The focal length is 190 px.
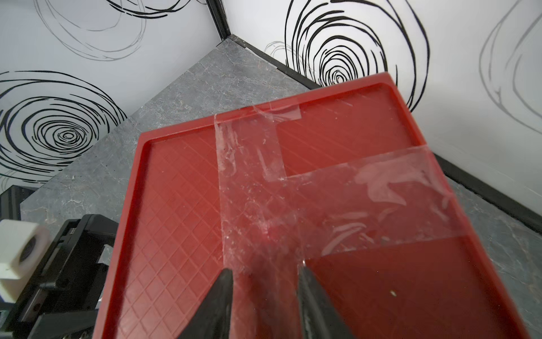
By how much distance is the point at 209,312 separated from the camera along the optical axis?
0.217 feet

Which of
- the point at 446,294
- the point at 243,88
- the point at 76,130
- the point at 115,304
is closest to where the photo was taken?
the point at 446,294

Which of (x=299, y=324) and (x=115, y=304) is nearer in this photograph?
(x=299, y=324)

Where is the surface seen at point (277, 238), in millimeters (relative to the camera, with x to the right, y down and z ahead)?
(6, 36, 105)

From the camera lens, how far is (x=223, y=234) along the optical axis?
0.370 ft

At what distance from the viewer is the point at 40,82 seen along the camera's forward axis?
0.44 metres

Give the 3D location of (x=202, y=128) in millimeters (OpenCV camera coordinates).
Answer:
(-49, -29, 148)

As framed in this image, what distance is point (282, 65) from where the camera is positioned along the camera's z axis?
1.694 feet

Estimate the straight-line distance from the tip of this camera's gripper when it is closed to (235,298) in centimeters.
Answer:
2.0

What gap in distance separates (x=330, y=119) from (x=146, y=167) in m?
0.14

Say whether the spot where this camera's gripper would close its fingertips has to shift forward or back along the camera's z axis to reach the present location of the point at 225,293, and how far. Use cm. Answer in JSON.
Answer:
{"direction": "back", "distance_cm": 1.7}

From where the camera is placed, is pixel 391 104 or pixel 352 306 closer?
pixel 352 306

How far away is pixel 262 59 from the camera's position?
530 mm

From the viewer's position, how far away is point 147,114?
523mm

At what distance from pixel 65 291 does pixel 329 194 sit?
0.898 ft

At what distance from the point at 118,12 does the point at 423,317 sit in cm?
70.1

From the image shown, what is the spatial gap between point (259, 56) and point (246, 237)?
0.56 metres

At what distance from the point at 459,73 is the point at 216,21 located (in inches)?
24.56

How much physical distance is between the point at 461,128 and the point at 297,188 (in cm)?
34.6

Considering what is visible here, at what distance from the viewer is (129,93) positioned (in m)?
0.57

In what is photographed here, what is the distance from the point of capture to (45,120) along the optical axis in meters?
0.48

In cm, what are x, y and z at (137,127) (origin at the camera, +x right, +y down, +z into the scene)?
(-34.5, -10.3, 51.0)

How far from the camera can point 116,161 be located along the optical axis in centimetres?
47.6

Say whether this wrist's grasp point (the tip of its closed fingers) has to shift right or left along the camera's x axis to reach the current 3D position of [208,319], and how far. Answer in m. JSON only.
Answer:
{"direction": "left", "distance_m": 0.020}

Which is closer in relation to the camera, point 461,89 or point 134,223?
point 134,223

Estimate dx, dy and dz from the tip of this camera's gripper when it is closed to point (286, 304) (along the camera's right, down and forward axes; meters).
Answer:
(0.010, 0.011, -0.002)

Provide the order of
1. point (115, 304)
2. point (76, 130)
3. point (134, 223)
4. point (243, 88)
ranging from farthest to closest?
point (76, 130) > point (243, 88) > point (134, 223) > point (115, 304)
